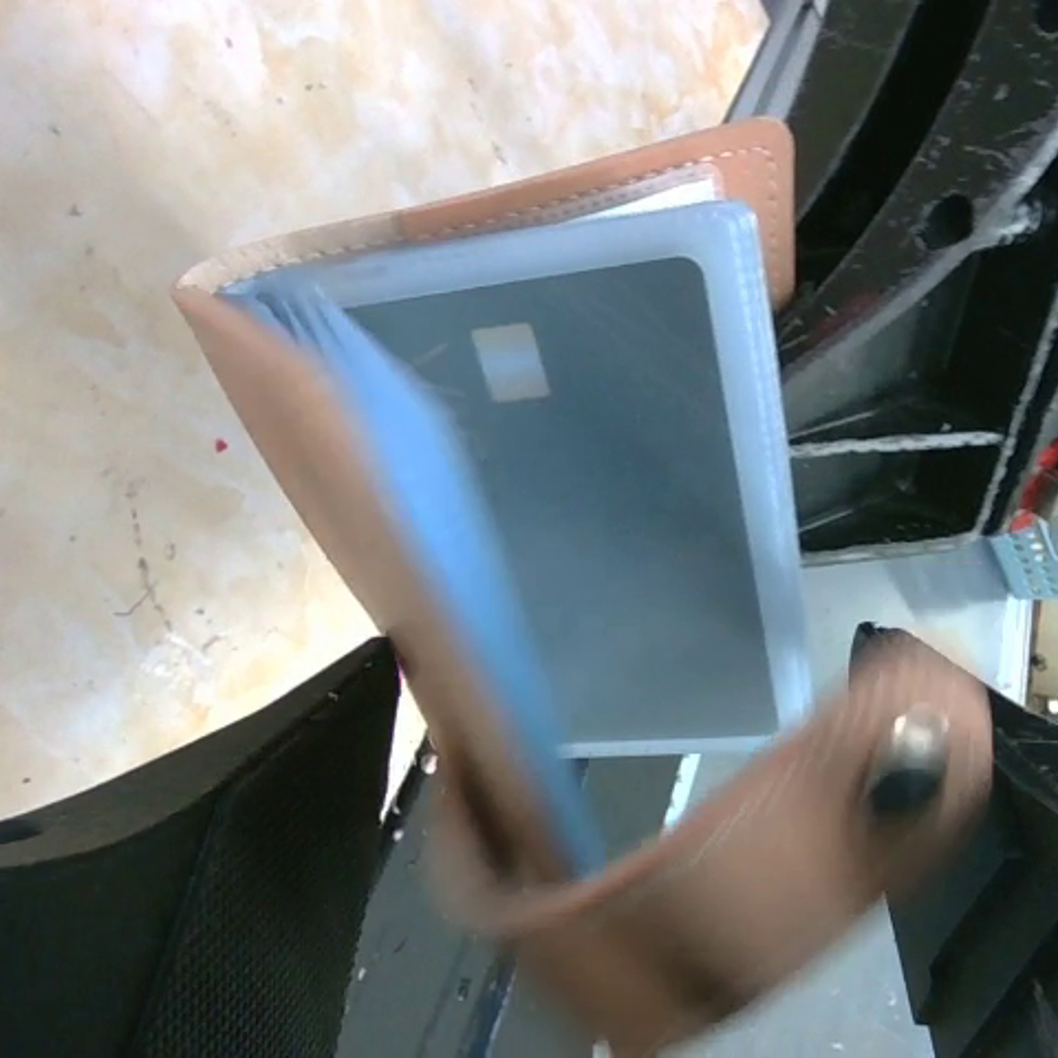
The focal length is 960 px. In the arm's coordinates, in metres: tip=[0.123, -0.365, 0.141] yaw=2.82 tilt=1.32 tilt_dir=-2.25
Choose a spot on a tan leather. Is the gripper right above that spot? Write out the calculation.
Tan leather: pixel (743, 153)
Where the gripper would land: (639, 652)
Error right in the picture ~ -0.024 m (as if seen from straight overhead; perspective puts the point's pixel right of the landing spot)
Error up in the picture ~ 0.062 m
Picture right, in the arm's axes = (cos(yaw), sin(yaw)) = (cos(2.82), sin(2.82)) = (-0.949, 0.316)
Picture up, in the arm's axes = (-sin(yaw), cos(yaw)) = (-0.316, -0.949)
Move = error right * picture right + error up * picture up = -0.024 * (-0.949, 0.316) + 0.062 * (-0.316, -0.949) = (0.003, -0.066) m
Target = tip + move = (0.123, -0.365) + (0.003, -0.066) = (0.126, -0.431) m
Distance to move = sqrt(0.003**2 + (-0.066)**2) = 0.066 m
Lined up (within 0.02 m)? 0.066 >= 0.02, so no
